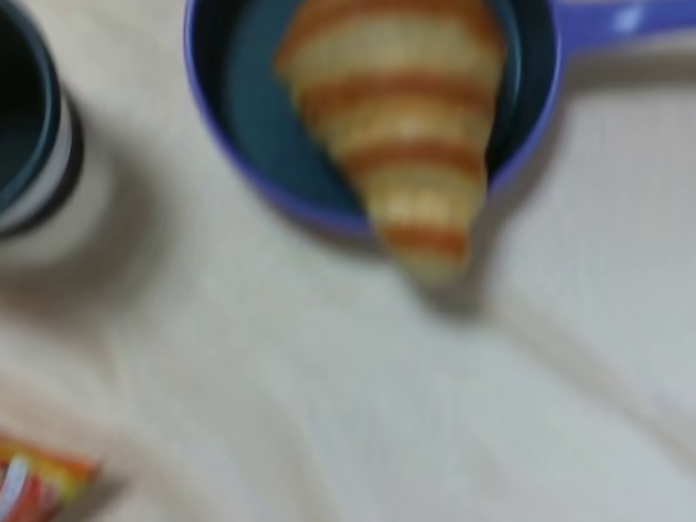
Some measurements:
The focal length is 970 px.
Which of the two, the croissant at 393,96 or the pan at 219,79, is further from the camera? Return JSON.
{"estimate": "pan"}

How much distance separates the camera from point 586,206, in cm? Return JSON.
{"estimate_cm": 42.0}

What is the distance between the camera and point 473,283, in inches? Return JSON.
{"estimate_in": 16.2}

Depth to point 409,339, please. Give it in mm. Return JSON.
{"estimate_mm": 407}

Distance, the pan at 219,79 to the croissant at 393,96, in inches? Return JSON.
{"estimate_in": 3.5}

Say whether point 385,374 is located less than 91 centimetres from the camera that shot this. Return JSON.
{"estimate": true}

